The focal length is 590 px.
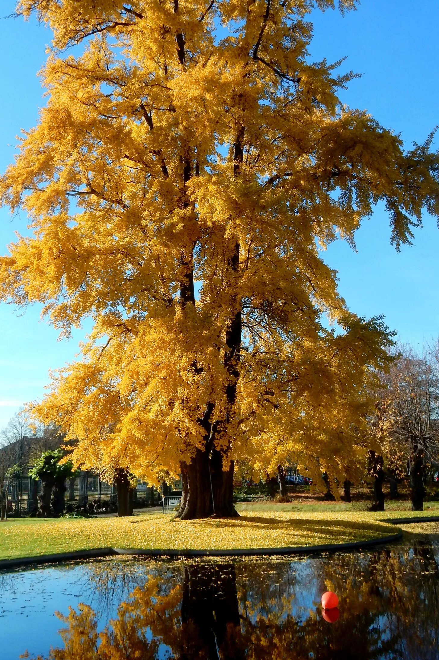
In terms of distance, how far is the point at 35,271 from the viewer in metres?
13.5

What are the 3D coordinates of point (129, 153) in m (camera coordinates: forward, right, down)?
(15.46, -2.41, -4.73)

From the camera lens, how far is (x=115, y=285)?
13.2m

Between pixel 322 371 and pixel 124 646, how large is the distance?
905cm

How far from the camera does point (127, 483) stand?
26.5 meters

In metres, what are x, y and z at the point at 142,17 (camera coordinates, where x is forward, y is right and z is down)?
(15.96, -2.16, -8.78)

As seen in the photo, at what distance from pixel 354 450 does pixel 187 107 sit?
30.2 ft

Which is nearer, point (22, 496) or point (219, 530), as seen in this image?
point (219, 530)

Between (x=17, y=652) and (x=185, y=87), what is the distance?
11.6 metres

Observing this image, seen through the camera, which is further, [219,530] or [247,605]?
[219,530]

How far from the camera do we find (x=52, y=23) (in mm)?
14806

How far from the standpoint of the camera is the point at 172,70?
17.1 meters

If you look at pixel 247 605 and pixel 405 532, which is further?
pixel 405 532

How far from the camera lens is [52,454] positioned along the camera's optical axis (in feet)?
90.2

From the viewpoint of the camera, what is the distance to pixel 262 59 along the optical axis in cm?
1653

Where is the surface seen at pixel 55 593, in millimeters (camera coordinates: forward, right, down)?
(7658, -2085, 3342)

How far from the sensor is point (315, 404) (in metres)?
14.0

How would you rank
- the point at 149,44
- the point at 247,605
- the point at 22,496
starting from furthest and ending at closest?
1. the point at 22,496
2. the point at 149,44
3. the point at 247,605

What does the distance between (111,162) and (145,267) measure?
3651 mm

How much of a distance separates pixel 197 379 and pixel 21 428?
2363 inches

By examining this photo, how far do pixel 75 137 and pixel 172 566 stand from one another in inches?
397

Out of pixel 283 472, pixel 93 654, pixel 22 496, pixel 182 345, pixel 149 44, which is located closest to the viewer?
pixel 93 654

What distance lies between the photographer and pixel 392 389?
92.7 ft
